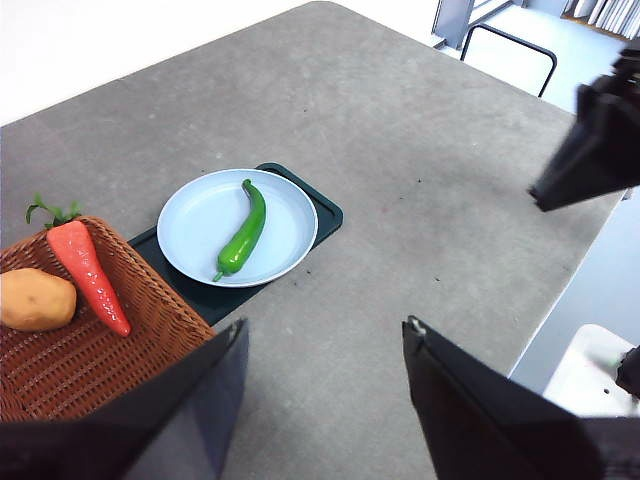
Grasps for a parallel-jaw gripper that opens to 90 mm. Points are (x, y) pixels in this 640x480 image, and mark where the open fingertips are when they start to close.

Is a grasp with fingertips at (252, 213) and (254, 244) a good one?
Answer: No

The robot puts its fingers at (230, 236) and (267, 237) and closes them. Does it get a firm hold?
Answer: Yes

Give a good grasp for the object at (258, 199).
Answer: [[233, 229], [274, 226]]

